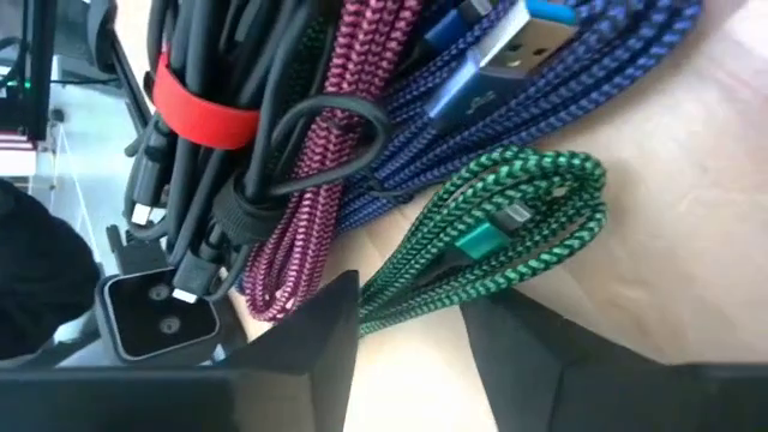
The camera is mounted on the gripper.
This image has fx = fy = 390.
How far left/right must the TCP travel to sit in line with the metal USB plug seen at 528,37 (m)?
0.017 right
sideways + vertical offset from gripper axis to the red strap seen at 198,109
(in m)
0.052 left; 0.048 up
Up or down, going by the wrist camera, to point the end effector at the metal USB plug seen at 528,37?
up
